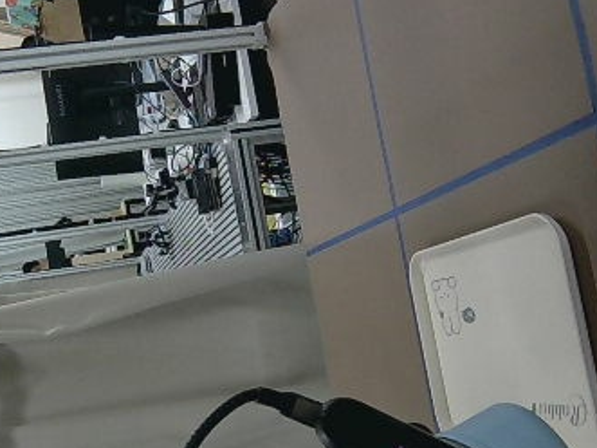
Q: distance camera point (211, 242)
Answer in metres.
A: It's about 2.358 m away.
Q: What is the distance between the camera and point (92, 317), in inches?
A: It's roughly 73.4 in from the lens.
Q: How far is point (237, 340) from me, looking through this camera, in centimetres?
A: 194.4 cm or so.
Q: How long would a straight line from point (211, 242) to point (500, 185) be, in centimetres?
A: They're about 161.4 cm apart.
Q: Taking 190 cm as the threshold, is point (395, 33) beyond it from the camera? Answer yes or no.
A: no
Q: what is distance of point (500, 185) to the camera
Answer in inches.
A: 31.7 in from the camera.
